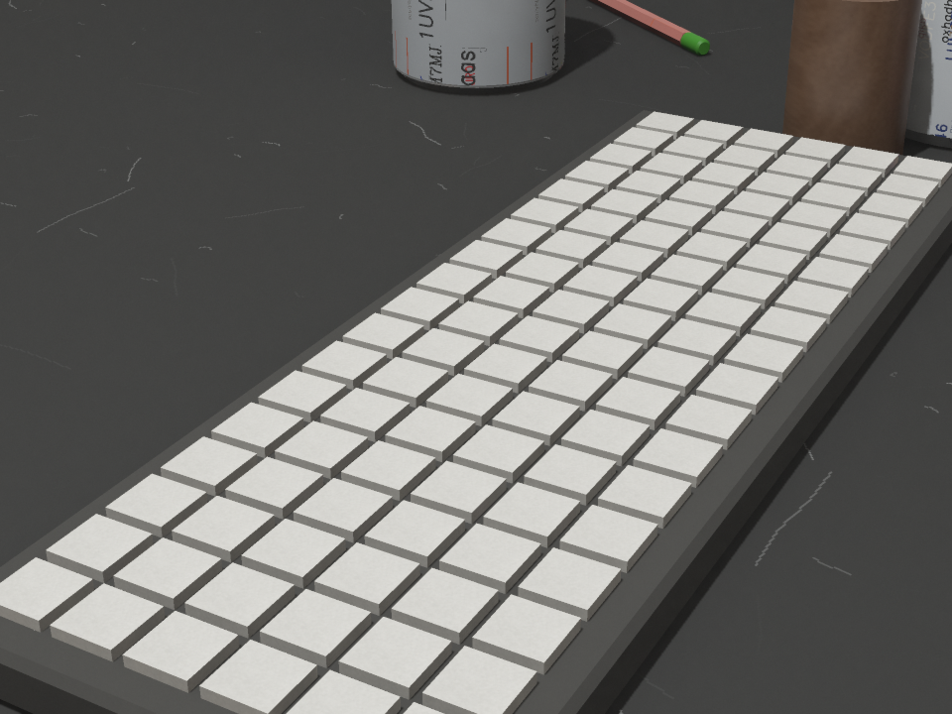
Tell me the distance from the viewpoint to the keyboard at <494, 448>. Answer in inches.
The depth is 14.7 inches.
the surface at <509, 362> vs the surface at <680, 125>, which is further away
The surface at <680, 125> is more distant.
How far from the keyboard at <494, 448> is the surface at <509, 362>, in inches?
I'd say 1.7 inches.
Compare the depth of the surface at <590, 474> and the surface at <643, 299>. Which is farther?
The surface at <643, 299> is more distant.
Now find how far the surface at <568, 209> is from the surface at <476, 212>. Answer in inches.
~2.0 inches
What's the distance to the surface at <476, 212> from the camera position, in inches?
21.4 inches.
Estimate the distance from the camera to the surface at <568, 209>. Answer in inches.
Approximately 19.7 inches.
